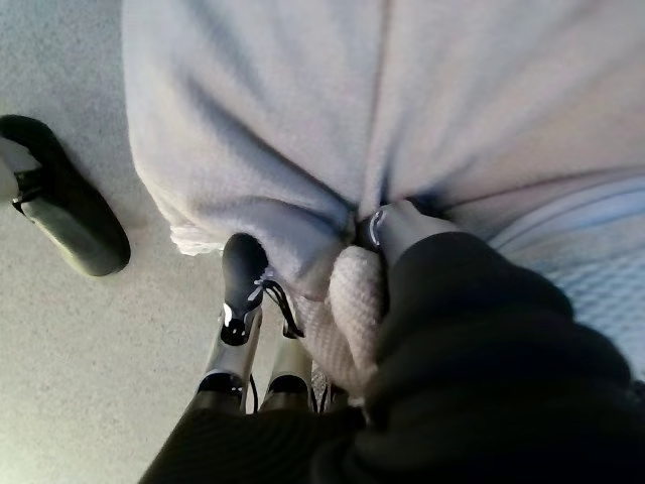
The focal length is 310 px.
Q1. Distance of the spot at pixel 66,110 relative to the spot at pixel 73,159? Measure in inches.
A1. About 2.1 inches.

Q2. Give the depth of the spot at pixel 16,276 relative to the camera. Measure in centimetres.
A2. It's 35.5 centimetres away.

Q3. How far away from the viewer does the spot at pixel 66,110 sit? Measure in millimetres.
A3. That's 336 millimetres.

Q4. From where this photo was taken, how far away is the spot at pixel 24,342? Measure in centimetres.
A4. I'd estimate 36.8 centimetres.

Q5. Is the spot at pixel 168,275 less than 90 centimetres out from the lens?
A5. Yes.

